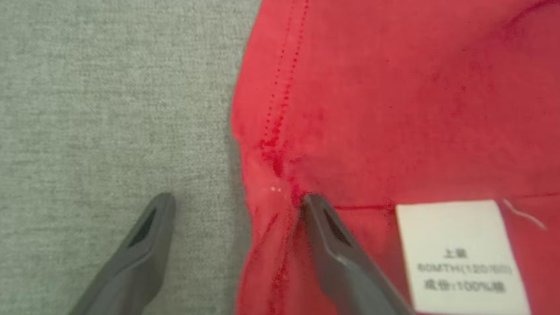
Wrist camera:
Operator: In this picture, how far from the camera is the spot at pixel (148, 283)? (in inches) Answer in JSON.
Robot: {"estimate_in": 2.9}
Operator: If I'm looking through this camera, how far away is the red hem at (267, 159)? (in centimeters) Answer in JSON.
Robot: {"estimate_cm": 10.0}
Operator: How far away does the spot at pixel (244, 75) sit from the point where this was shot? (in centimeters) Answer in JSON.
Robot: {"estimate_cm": 11.0}
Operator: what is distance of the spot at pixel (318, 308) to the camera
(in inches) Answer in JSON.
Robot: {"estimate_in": 3.6}
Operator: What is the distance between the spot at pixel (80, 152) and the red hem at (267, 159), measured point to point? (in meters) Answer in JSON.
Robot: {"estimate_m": 0.056}
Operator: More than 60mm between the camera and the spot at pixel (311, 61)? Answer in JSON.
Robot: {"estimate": true}
